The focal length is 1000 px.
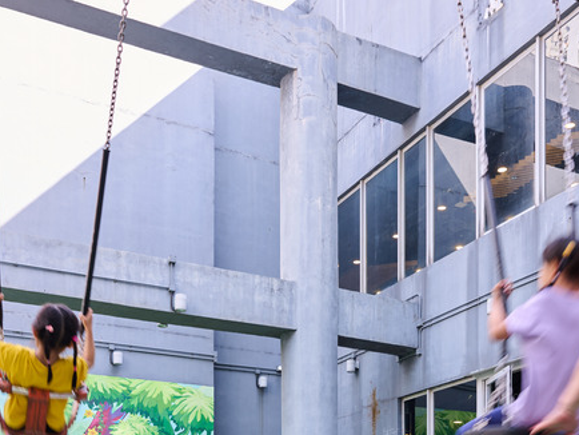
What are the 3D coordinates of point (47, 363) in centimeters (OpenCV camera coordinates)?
(-143, 86, 592)

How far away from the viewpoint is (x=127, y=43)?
15263mm

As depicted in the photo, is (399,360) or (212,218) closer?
(399,360)

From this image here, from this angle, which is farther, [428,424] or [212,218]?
[212,218]

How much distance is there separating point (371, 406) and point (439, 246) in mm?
3366

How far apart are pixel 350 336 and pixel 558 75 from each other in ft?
16.1

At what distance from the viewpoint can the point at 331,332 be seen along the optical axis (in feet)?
47.0

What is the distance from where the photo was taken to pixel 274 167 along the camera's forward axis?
21.3m

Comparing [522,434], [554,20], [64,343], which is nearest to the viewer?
[522,434]

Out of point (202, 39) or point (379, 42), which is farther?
point (379, 42)

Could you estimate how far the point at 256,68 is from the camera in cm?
1497

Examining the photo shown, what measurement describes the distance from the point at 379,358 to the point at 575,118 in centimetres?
646

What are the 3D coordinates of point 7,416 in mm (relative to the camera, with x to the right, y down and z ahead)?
(-1703, 1205, 6042)

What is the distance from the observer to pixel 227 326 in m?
14.3

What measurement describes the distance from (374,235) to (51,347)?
1270cm

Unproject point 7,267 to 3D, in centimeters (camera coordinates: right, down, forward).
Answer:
(-357, 64, 1277)

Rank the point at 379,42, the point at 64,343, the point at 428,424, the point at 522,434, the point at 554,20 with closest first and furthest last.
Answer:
the point at 522,434
the point at 64,343
the point at 554,20
the point at 428,424
the point at 379,42

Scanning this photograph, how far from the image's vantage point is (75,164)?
18.2 metres

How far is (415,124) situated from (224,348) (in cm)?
616

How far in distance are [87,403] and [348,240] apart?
5.74 meters

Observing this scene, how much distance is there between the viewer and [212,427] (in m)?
18.5

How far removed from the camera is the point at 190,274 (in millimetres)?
13969

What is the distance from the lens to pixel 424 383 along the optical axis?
15.3 meters
